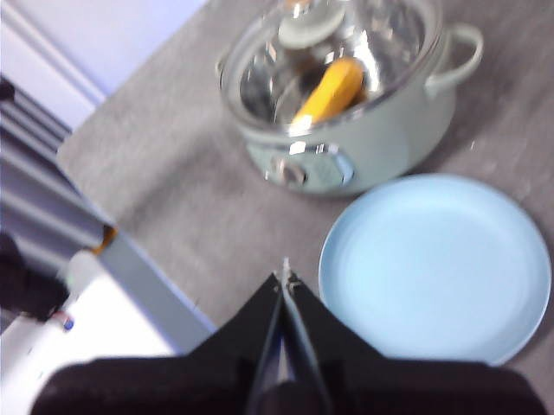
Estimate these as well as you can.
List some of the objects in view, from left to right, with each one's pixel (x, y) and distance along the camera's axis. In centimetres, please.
- glass pot lid: [301, 67]; 50.4 cm
- yellow banana: [342, 81]; 44.6 cm
- silver metal pot: [413, 64]; 34.3 cm
- light blue plate: [422, 266]; 38.3 cm

